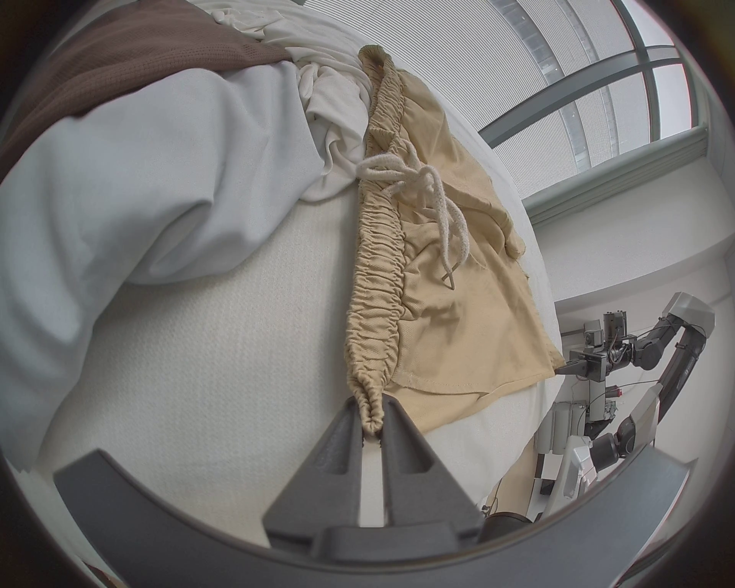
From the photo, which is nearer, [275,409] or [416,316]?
[275,409]

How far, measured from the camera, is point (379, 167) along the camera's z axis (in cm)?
12.2

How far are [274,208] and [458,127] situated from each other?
0.707 meters

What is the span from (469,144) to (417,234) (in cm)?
59.5

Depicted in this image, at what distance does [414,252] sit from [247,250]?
97 millimetres

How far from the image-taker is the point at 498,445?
7.18 inches

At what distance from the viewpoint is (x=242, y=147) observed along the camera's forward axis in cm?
6.4

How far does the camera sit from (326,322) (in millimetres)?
103

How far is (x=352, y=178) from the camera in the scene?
0.434ft

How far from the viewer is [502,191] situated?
0.541 meters

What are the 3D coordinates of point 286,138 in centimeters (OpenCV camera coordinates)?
(-4.4, -8.7, 8.8)

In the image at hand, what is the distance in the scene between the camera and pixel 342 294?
0.114 meters

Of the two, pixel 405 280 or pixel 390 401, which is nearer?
pixel 390 401

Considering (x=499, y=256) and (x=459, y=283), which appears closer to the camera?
(x=459, y=283)

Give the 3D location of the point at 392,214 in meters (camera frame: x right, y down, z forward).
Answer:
(0.017, -0.052, 0.123)

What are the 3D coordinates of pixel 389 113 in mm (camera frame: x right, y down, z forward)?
(19, -151, 129)

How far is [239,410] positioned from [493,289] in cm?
26.1

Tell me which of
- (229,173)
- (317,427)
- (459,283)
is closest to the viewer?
(229,173)

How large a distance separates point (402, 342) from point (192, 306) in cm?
10.3

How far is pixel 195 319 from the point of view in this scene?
2.62 inches

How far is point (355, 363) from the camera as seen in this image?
8.4cm

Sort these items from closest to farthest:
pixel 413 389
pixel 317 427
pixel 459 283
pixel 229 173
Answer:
pixel 229 173, pixel 317 427, pixel 413 389, pixel 459 283

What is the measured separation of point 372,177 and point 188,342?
13.7 cm
